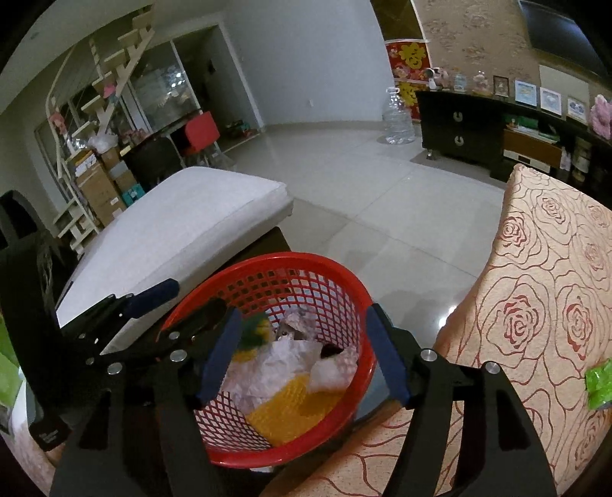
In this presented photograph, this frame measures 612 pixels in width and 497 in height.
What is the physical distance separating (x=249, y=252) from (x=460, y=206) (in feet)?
2.994

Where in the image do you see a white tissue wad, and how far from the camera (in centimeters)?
[331, 373], 18.3 centimeters

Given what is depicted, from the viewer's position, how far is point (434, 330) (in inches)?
22.21

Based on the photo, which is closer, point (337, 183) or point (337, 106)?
point (337, 183)

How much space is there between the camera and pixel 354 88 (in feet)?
5.664

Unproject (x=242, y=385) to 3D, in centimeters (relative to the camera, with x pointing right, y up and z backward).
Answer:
(-6.3, -13.8, -21.2)

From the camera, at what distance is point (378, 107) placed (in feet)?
5.551

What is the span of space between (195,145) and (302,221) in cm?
150.3

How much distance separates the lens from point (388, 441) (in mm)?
134

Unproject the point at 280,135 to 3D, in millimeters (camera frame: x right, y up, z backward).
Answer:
(-292, 1465, -2696)

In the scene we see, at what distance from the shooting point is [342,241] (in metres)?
0.947

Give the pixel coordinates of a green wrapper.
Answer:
[599,382]

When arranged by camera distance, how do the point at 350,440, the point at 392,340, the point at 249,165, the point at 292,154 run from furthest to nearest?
1. the point at 249,165
2. the point at 292,154
3. the point at 350,440
4. the point at 392,340

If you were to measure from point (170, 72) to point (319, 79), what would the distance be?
7.106ft

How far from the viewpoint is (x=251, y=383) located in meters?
0.212

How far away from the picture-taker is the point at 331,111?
2.148m

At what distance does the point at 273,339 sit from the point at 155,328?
353 mm

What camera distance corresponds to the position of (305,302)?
10.48 inches

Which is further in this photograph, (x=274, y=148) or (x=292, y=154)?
(x=274, y=148)
